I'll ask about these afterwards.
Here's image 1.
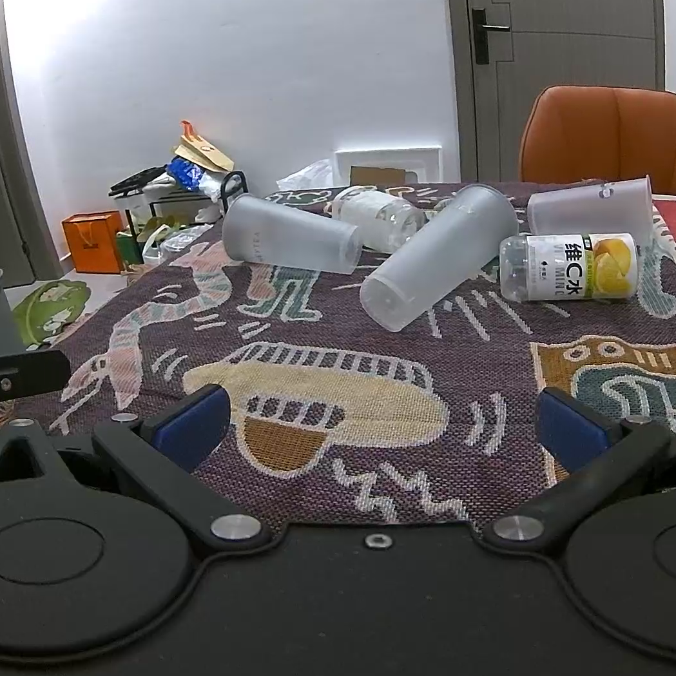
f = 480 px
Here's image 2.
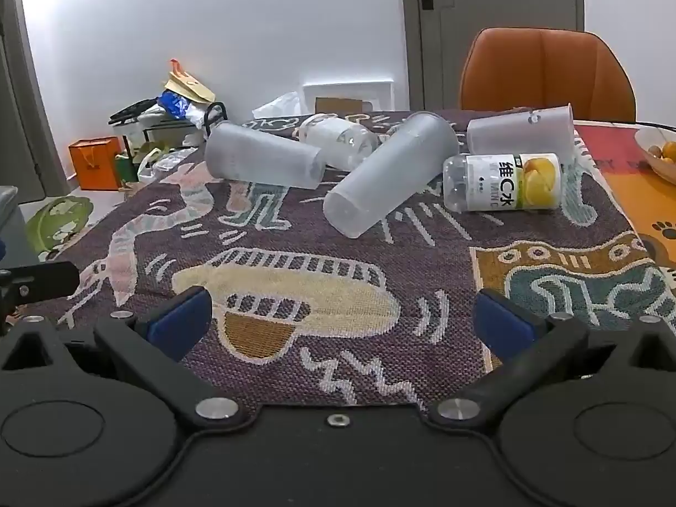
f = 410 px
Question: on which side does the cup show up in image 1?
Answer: right

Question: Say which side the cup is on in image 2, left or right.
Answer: left

